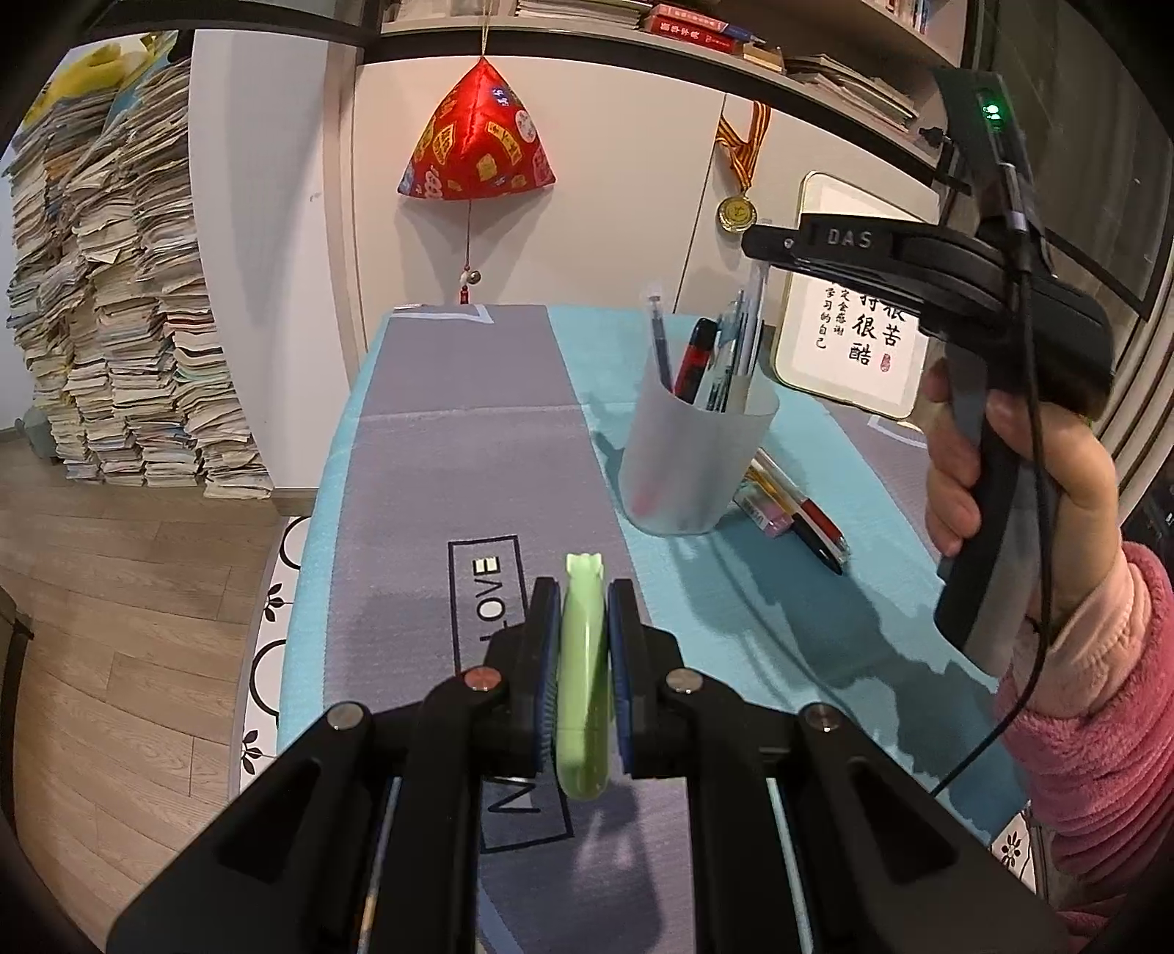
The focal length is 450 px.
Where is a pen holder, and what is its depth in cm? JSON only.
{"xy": [687, 459], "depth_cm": 22.5}
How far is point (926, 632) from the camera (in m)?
0.236
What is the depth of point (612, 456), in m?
0.313
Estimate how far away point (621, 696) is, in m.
0.081
